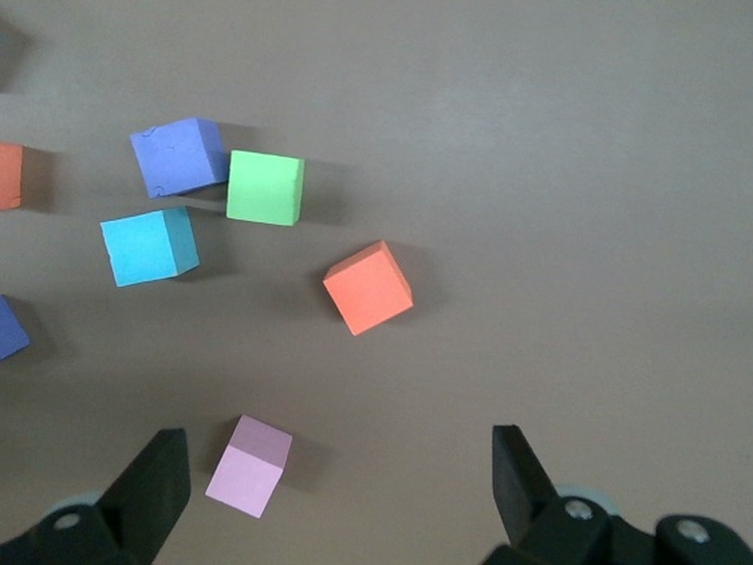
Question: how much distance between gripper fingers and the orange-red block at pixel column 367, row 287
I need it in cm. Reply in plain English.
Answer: Distance from the claw tips to the orange-red block at pixel column 367, row 287 is estimated at 31 centimeters.

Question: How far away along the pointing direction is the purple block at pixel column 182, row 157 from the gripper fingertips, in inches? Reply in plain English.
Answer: Along where the gripper points, the separation between its tips and the purple block at pixel column 182, row 157 is 12 inches.

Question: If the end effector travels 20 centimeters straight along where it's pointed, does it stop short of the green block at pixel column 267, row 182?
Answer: yes

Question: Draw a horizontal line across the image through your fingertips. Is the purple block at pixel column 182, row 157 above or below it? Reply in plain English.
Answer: The purple block at pixel column 182, row 157 appears above the fingertips in the image.

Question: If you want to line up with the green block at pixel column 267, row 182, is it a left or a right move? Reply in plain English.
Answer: To bring the tool in line with the green block at pixel column 267, row 182, nudge it left.

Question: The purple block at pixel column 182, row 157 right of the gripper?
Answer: no

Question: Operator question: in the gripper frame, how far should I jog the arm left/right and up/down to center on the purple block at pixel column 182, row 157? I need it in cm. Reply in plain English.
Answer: Aligning the claw with the purple block at pixel column 182, row 157 in gripper coordinates takes 15 centimeters left and 10 centimeters up.

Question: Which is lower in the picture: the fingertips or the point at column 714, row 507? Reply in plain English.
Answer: The point at column 714, row 507 is lower in the picture.

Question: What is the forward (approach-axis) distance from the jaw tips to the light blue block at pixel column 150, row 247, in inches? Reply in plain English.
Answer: Along the gripper's pointing direction, the light blue block at pixel column 150, row 247 lies ahead of the fingertips by 12 inches.

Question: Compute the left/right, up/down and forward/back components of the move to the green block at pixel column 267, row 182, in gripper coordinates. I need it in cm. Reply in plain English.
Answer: The hand-frame displacement from the fingertips to the green block at pixel column 267, row 182 is 8 centimeters left, 8 centimeters up and 30 centimeters forward.

